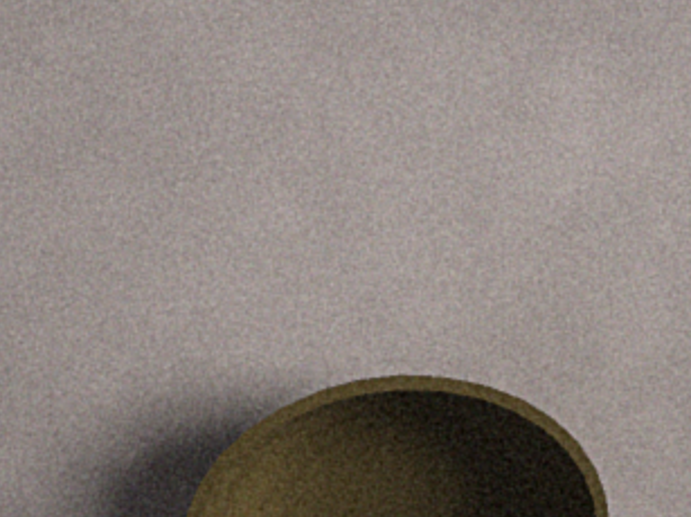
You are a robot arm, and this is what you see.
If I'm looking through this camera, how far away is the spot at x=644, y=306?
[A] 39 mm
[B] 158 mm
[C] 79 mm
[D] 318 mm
B

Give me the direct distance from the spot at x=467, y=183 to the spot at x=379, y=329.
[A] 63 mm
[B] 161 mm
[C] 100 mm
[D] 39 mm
D

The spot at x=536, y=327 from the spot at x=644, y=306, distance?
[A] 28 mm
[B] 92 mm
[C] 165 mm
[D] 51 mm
A

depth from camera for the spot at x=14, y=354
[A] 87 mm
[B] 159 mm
B

